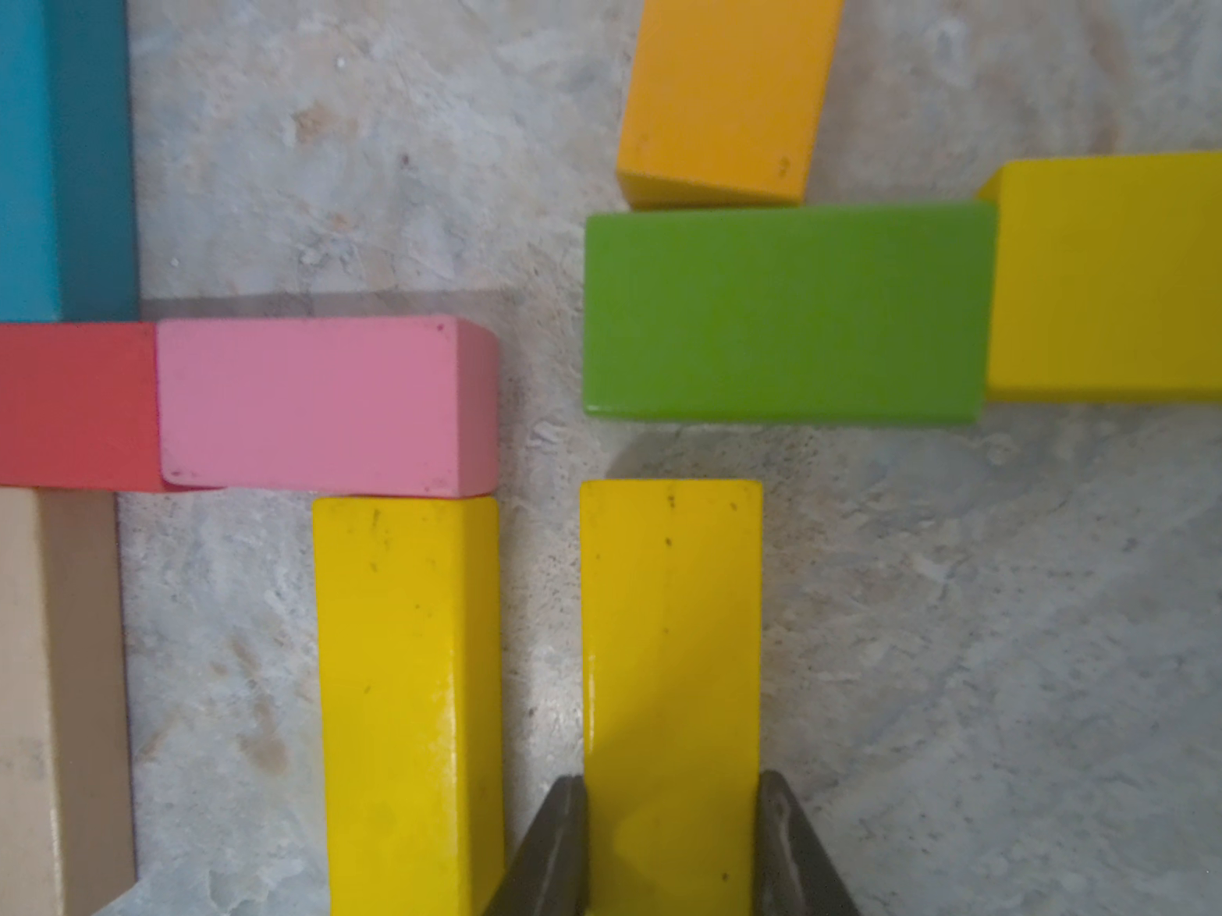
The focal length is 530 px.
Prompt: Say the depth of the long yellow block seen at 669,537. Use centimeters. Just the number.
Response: 8.3

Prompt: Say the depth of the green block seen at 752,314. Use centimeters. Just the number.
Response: 8.0

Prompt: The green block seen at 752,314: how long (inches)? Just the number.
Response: 2.4

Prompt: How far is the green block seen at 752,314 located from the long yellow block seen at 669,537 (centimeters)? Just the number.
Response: 3.5

